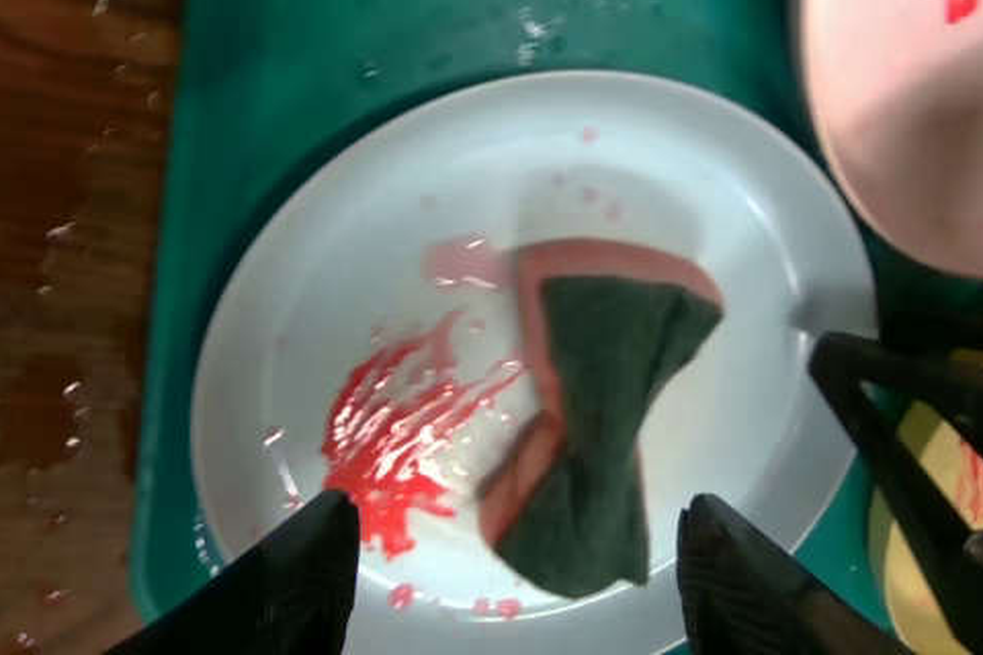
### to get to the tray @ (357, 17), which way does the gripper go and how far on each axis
Head 3.6 centimetres to the left, 6.1 centimetres up and 9.1 centimetres forward.

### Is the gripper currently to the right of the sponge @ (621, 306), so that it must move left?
no

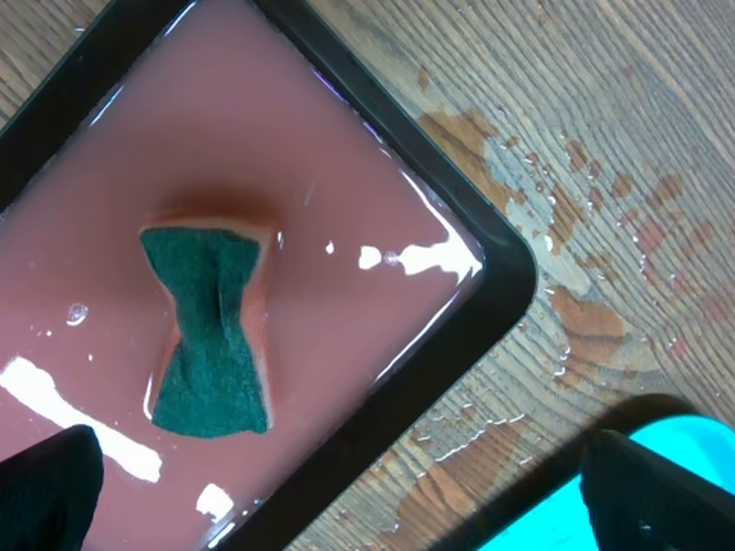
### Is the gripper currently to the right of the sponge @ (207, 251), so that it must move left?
yes

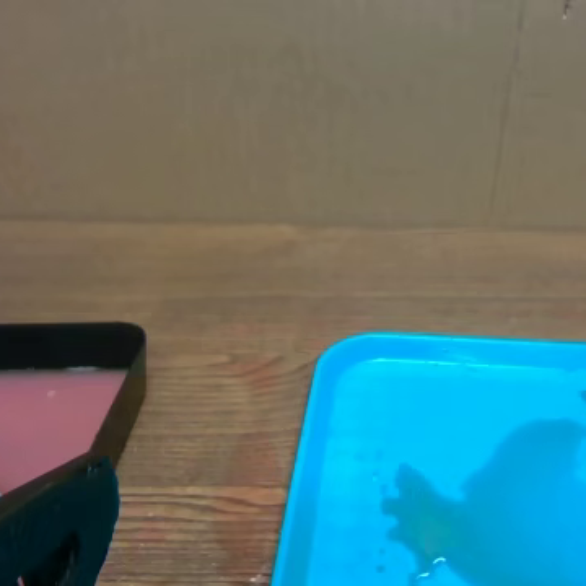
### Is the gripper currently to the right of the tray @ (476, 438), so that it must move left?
no

